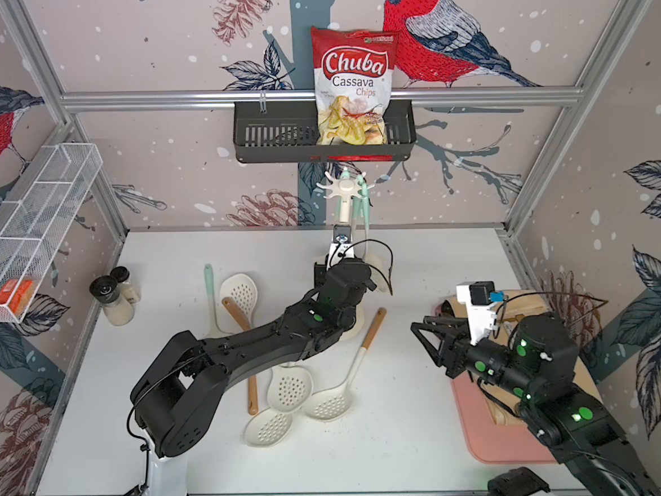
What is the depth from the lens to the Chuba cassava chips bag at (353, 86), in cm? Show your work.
Edges: (353, 29), (353, 144)
True size ≈ 23.0 cm
Apparent size = 144 − 29 = 115 px
Focal length ≈ 410 px
Distance = focal length × true size ÷ apparent size = 410 × 23.0 ÷ 115 = 82.0 cm
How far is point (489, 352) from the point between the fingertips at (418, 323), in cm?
13.0
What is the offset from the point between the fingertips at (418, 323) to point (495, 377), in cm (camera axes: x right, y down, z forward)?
7.8, 6.1, -11.3
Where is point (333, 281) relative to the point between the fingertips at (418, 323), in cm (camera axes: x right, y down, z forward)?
-15.2, -7.5, -6.5
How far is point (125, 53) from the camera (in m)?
0.903
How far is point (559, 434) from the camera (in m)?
0.505
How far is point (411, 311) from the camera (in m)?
1.044
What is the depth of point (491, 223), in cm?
127.6
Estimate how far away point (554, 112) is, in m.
1.018
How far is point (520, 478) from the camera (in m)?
0.670
